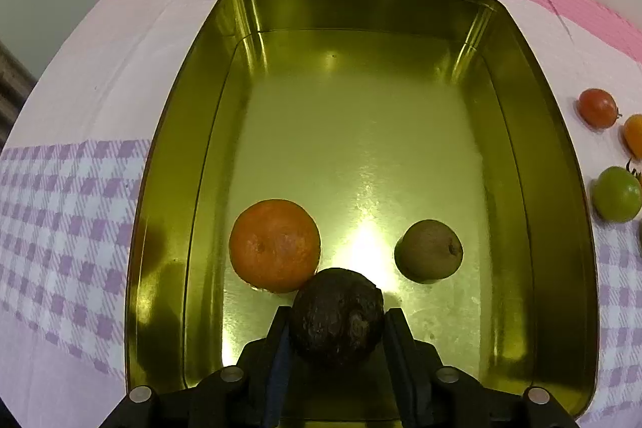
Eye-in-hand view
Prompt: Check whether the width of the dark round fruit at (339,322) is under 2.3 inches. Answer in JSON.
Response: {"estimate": true}

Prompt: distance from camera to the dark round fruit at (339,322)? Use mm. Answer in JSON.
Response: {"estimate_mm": 102}

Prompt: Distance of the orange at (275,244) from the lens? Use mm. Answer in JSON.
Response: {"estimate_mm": 112}

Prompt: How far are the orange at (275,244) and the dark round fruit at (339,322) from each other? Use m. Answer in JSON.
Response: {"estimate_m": 0.036}

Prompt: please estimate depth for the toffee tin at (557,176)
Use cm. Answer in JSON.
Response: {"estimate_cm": 11.5}

